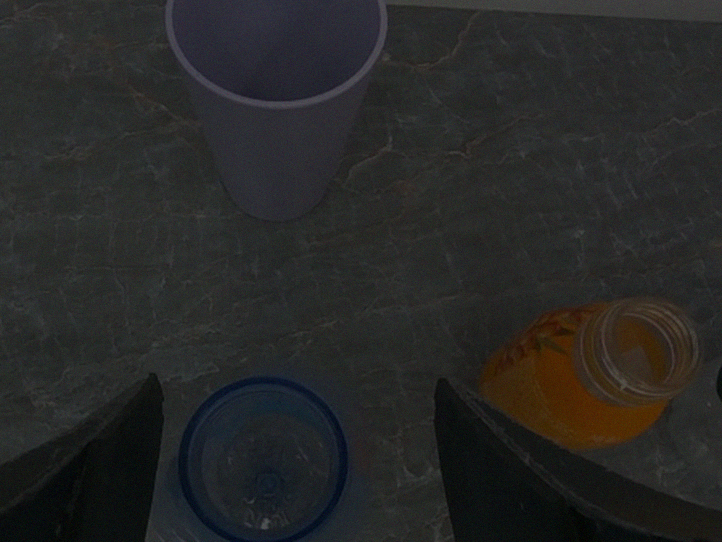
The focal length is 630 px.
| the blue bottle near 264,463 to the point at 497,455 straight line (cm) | 23 |
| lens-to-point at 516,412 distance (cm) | 29 |
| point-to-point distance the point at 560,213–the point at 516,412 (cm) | 14 |
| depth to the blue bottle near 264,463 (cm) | 30 |
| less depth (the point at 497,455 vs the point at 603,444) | point at 497,455 |
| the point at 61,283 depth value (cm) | 33 |
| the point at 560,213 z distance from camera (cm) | 38 |
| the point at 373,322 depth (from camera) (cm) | 34 |
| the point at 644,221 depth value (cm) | 39 |
